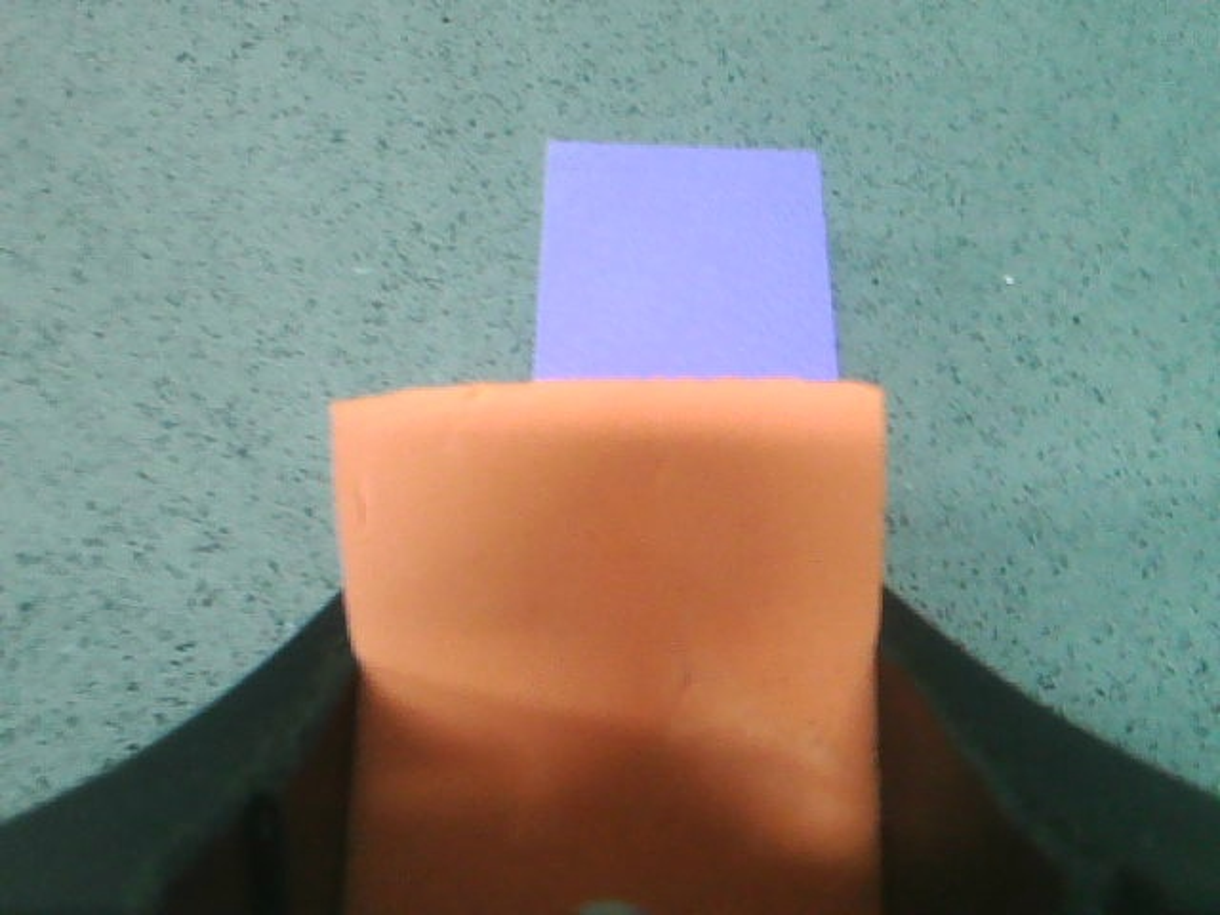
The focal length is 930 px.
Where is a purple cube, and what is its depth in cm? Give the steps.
Position in the image: (687, 262)
Edge pixels: (541, 260), (828, 262)
Apparent size = sqrt((828 - 541)^2 + (262 - 260)^2) = 287 px
Real size ≈ 6.0 cm
Depth = focal length * real size / apparent size = 930 * 6.0 / 287 = 19.4 cm
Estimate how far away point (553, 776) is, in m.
0.091
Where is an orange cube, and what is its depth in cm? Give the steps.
Position in the image: (610, 630)
Edge pixels: (353, 647), (877, 647)
Apparent size = 877 - 353 = 524 px
Real size ≈ 5.3 cm
Depth = focal length * real size / apparent size = 930 * 5.3 / 524 = 9.4 cm
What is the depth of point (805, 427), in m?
0.094
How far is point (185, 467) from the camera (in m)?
0.235
